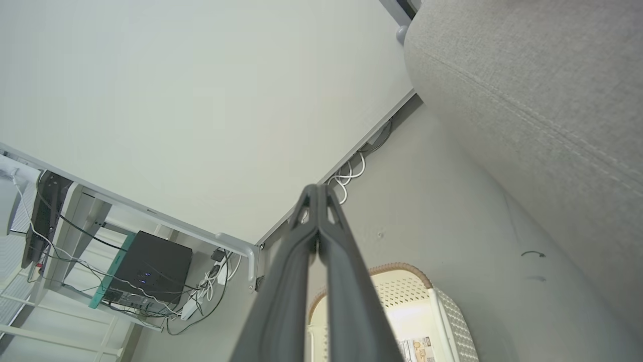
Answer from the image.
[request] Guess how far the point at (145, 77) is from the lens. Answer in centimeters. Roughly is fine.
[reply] 61
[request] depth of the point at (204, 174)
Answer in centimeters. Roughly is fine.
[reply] 81
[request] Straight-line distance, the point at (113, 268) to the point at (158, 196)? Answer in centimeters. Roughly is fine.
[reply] 100
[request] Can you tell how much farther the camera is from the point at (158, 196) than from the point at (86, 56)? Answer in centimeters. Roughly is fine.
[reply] 28
